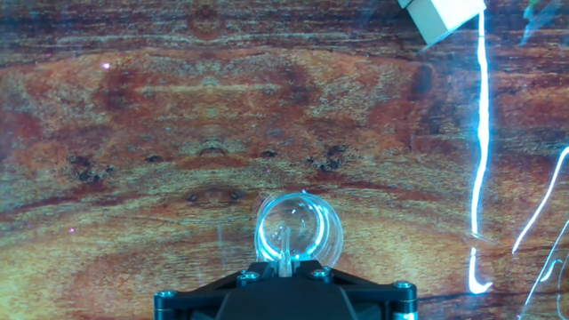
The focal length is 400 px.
distance from the spot at (469,178) to the spot at (208,69)?
A) 82.8 centimeters
B) 38.9 centimeters
C) 176.2 centimeters
D) 18.3 centimeters
Answer: B
distance the spot at (438,125) and the spot at (507,244)
A) 29.3 centimeters
B) 19.2 centimeters
C) 8.3 centimeters
D) 12.6 centimeters
Answer: B
What is the direct line distance between the spot at (51,237) and the spot at (155,30)?
A) 58.3 centimeters
B) 29.8 centimeters
Answer: B
Guess how far the spot at (155,30) is from the lens.
A) 52.8 centimeters
B) 80.3 centimeters
C) 122.3 centimeters
Answer: A
please estimate depth for the spot at (413,228)
A) 55.5 centimeters
B) 78.4 centimeters
C) 110.6 centimeters
Answer: A
Is distance camera to the spot at (438,125) smaller than 80 centimeters?
A) No
B) Yes
Answer: B
